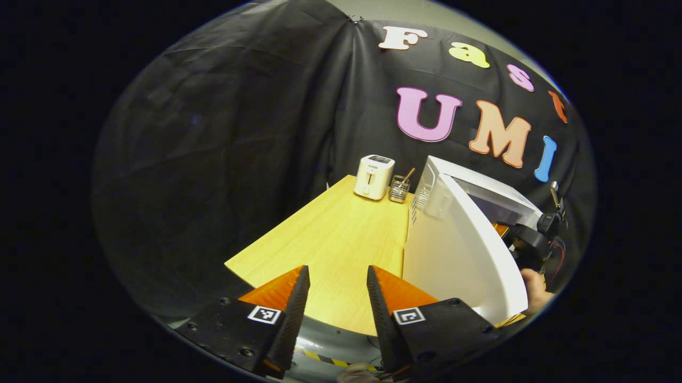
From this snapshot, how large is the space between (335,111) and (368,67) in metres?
0.36

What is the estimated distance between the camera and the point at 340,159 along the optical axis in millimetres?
862

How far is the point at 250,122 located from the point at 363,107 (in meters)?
0.56

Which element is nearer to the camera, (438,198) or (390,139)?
(438,198)

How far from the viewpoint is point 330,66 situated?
0.60 metres

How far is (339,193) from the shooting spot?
0.65 metres

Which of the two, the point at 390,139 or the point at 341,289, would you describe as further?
the point at 390,139

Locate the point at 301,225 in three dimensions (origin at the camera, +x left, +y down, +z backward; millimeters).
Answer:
(102, 93, -425)

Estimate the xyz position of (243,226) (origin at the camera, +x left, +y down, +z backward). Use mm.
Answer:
(350, 134, -524)

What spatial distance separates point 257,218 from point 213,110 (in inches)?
17.81

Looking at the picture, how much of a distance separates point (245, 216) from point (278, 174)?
0.22m

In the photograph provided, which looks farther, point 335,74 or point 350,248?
point 335,74

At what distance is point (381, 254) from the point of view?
379 millimetres

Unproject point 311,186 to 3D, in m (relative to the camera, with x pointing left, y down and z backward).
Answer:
(0.154, -0.040, -0.883)

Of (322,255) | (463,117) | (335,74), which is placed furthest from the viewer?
(335,74)

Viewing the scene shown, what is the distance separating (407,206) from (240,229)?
65.4 centimetres

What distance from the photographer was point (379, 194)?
638 millimetres

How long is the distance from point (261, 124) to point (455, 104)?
2.642 feet

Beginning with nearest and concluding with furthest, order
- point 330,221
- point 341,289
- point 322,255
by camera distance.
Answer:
point 341,289 < point 322,255 < point 330,221

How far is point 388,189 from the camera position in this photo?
0.77 m

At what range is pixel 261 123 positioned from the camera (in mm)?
461

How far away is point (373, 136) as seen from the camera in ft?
2.59

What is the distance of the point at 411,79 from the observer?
592 mm
